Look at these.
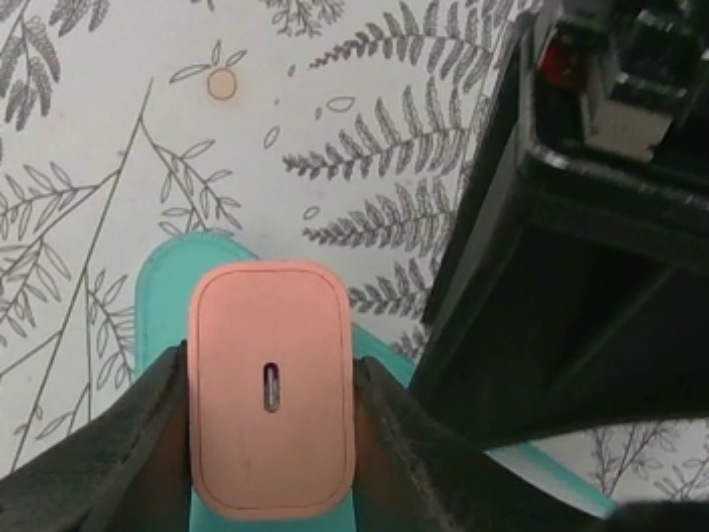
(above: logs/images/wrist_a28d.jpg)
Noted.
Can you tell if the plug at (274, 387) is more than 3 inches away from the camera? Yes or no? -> yes
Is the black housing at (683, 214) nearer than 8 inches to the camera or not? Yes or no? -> yes
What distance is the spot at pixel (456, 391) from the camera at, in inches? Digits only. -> 6.2
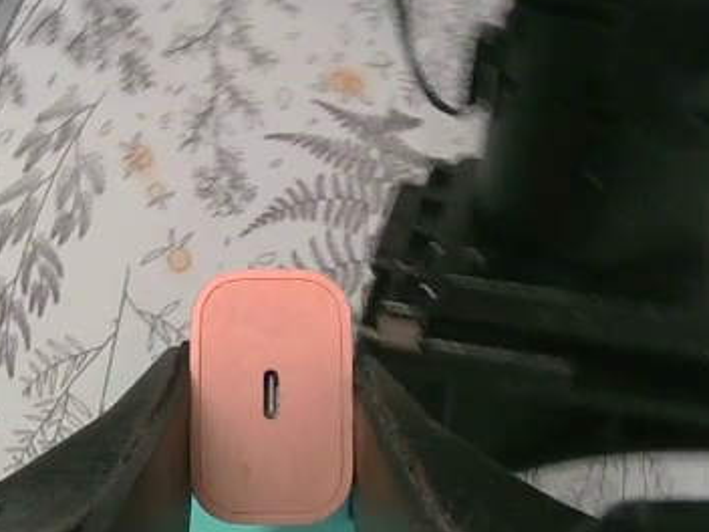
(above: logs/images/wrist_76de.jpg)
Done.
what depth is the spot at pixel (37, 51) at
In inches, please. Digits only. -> 11.6
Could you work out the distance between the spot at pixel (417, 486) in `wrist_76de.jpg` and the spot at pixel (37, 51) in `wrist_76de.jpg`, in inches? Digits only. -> 10.5
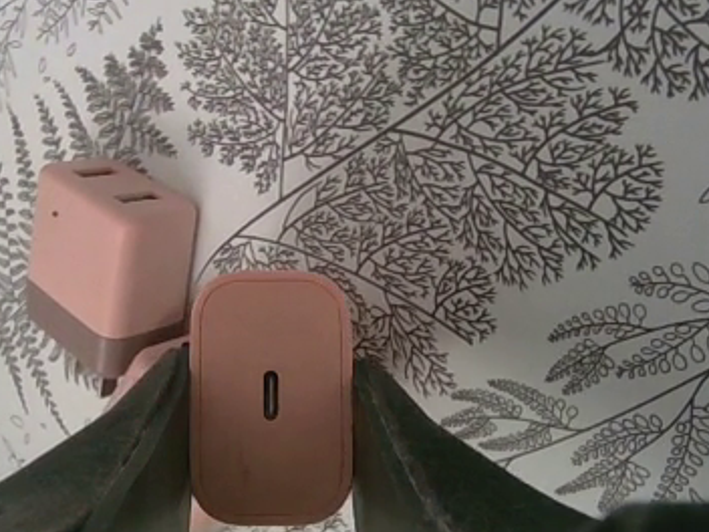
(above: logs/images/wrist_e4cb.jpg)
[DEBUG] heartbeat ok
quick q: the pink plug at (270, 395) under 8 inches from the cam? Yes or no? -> yes
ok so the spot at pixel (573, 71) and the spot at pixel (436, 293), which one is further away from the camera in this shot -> spot at pixel (436, 293)
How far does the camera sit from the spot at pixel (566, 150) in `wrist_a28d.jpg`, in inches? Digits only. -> 4.4
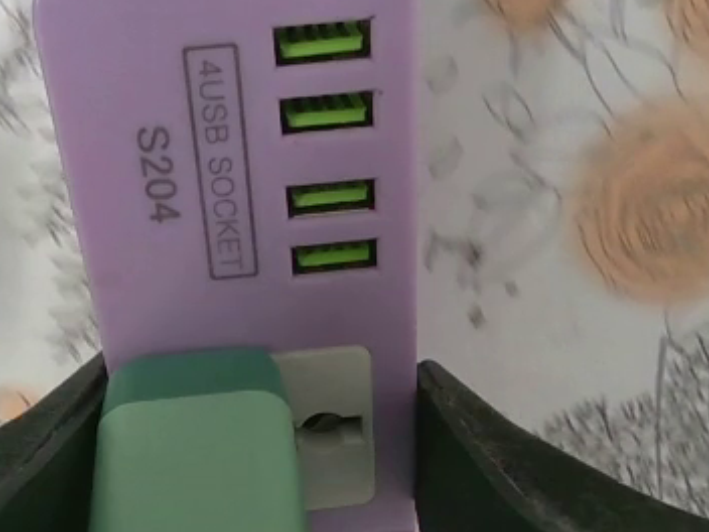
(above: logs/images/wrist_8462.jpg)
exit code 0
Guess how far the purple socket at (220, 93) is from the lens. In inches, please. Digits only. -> 4.1
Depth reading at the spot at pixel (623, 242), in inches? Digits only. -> 6.4
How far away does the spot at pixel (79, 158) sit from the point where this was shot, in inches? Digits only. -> 4.1
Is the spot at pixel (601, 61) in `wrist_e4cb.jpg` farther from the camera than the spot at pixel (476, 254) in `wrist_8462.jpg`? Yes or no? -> no
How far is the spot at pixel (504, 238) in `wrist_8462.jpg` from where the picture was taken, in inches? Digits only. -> 6.3
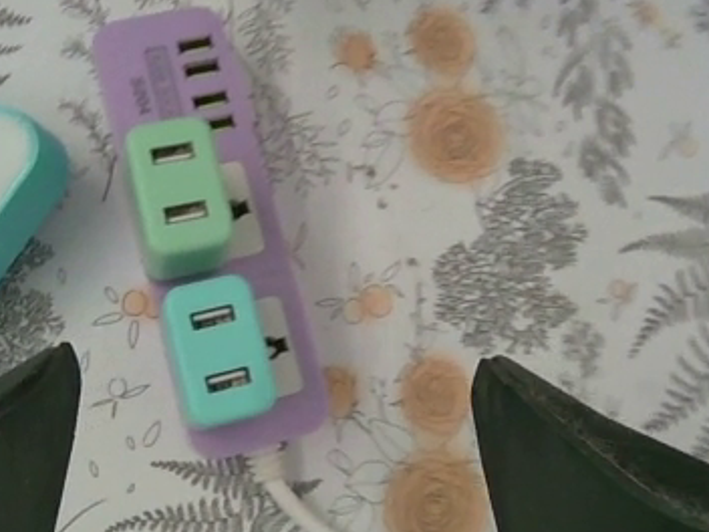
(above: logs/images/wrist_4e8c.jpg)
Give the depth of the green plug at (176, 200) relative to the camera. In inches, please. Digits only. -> 8.8
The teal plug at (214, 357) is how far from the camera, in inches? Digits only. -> 8.6
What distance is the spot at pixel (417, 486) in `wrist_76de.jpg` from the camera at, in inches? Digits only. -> 3.4
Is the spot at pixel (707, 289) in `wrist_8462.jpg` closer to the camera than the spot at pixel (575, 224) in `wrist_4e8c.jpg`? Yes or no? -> yes
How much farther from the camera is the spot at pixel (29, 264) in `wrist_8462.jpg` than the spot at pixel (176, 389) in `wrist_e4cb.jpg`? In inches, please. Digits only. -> 1.5
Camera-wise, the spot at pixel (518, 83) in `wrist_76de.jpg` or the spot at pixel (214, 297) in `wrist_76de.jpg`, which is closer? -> spot at pixel (214, 297) in `wrist_76de.jpg`
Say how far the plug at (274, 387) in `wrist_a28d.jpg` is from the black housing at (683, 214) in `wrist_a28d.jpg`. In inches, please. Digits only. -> 2.6
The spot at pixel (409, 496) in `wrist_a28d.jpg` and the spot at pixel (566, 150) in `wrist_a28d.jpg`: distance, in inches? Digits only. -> 2.1
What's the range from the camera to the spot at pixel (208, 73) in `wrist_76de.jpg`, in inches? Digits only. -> 12.5
